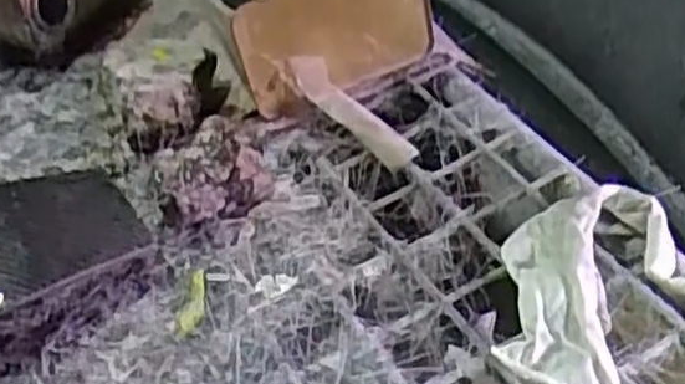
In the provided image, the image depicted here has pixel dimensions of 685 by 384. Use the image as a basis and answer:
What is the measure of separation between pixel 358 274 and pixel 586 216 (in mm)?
159

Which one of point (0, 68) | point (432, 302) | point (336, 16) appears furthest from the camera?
point (0, 68)

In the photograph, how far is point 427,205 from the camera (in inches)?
27.88

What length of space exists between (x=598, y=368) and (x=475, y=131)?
9.76 inches

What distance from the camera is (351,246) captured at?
0.676 metres

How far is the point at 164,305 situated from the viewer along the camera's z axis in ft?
2.128

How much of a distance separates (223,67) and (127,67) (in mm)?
106

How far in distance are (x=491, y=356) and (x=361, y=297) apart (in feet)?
0.355

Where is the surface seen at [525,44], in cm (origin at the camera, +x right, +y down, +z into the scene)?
(33.2, -26.8, 171.7)

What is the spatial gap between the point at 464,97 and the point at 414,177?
9.2cm

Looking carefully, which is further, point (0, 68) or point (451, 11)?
point (451, 11)

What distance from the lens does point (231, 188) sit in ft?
2.275

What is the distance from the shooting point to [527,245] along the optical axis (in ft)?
2.051

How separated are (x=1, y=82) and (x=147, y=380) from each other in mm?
418

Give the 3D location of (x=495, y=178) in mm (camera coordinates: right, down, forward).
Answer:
(115, -10, 704)

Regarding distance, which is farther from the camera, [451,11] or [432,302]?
[451,11]

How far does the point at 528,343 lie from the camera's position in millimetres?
566

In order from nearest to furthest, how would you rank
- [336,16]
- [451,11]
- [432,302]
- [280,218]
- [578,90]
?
[432,302]
[280,218]
[336,16]
[578,90]
[451,11]

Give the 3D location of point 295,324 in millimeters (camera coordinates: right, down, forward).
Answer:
(-31, 87, 618)

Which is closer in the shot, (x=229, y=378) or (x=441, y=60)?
(x=229, y=378)

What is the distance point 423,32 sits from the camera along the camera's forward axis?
2.425ft

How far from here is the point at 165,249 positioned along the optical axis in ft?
2.238

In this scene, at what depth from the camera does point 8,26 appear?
0.889m
